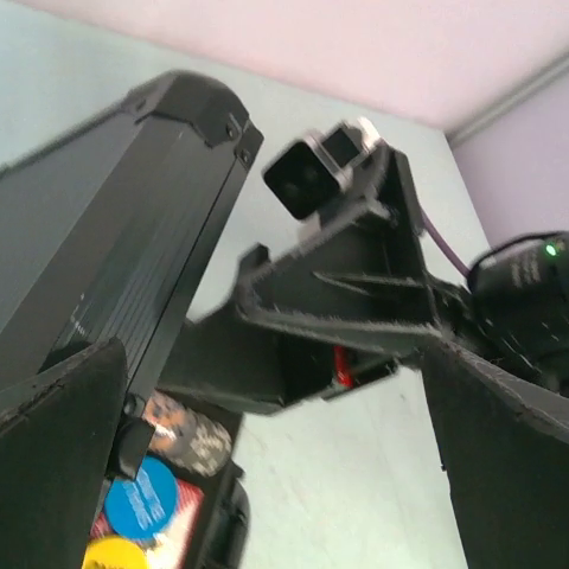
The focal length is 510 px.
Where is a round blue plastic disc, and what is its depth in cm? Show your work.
Position in the image: (140, 503)
Edges: (111, 526), (174, 478)
Apparent span = √((174 - 111)² + (526 - 478)²) = 79 px
Physical span ≈ 4.9 cm
Distance = focal length × physical span / apparent span = 510 × 4.9 / 79 = 31.6 cm
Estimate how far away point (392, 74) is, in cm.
76.7
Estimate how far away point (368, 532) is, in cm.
51.0
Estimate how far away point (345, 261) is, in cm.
20.9
